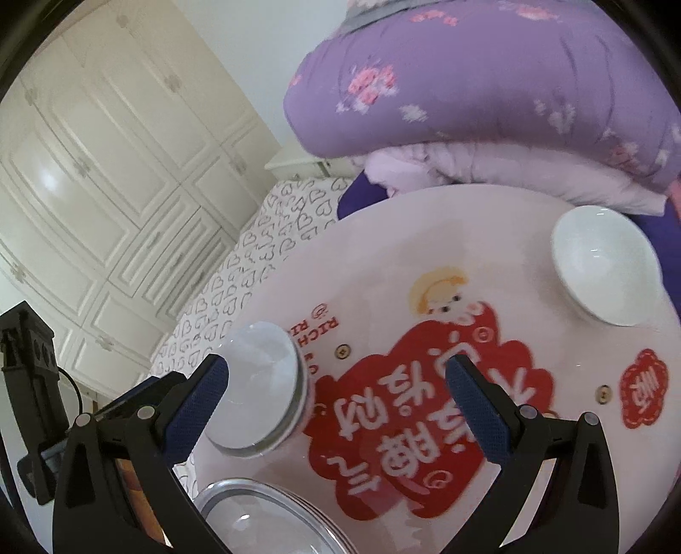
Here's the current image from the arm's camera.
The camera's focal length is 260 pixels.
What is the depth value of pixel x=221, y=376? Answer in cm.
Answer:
around 9.7 cm
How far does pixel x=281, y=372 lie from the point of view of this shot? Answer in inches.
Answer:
around 7.4 in
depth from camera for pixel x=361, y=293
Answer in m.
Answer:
around 0.295 m
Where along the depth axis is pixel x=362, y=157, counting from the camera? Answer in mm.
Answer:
around 658 mm
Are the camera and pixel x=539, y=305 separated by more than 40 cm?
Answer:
no
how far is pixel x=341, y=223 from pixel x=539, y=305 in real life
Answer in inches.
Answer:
around 11.3 in
